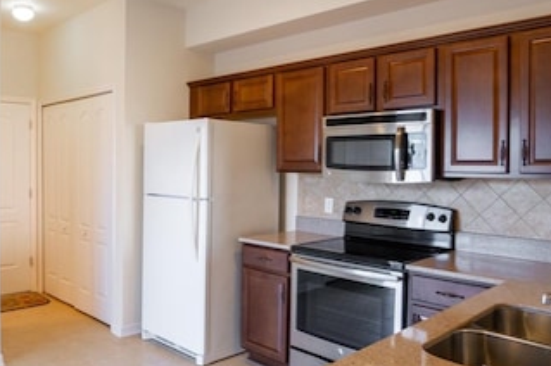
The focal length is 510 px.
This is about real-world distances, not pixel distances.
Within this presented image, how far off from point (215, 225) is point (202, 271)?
0.34 metres

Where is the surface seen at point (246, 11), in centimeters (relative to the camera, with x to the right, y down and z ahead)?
(-25, -133, 395)

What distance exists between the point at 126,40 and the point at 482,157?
2728 millimetres

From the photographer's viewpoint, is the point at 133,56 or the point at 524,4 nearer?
the point at 524,4

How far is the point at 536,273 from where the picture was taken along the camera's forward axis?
271 cm

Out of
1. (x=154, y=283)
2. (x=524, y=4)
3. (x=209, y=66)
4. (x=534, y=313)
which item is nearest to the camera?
(x=534, y=313)

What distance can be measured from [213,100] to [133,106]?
668mm

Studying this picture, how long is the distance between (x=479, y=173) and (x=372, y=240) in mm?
882

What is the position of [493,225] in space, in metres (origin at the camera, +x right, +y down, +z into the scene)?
(1.23, 0.24, 3.18)

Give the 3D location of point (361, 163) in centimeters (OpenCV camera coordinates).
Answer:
(52, -13, 333)

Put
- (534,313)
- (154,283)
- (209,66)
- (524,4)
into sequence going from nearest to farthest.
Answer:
(534,313) → (524,4) → (154,283) → (209,66)

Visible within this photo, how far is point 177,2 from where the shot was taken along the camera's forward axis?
426 cm

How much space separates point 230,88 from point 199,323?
6.05ft

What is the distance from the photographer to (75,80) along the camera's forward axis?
181 inches

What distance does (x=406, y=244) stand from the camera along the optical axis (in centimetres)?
346

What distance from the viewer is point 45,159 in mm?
5184

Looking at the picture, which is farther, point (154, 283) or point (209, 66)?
point (209, 66)

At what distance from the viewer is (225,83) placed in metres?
4.16

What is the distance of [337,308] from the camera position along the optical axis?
10.3 feet

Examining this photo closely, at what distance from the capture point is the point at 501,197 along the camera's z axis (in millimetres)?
3148

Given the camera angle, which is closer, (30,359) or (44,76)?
(30,359)

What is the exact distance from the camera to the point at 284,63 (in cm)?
414

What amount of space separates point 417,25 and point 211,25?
1.66m
